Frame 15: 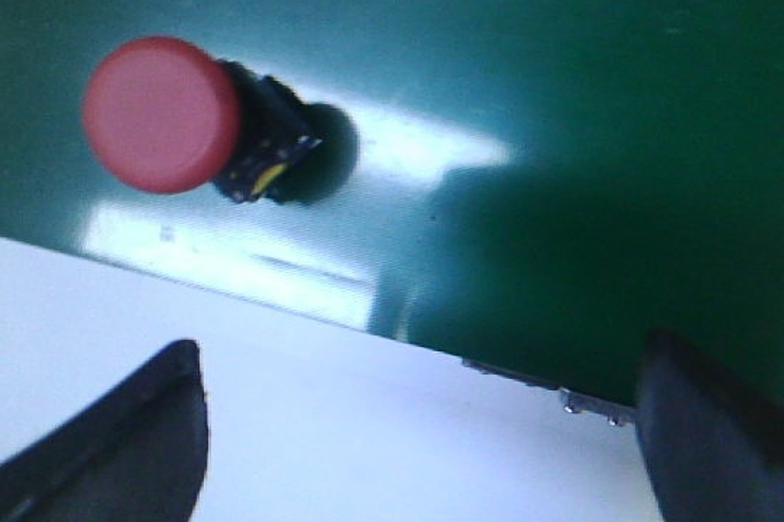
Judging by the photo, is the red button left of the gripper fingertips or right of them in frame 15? left
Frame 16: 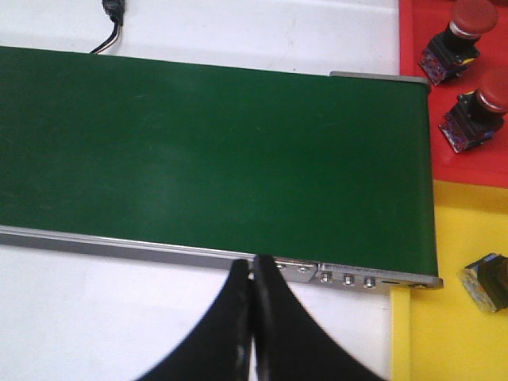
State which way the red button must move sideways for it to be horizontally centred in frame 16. left
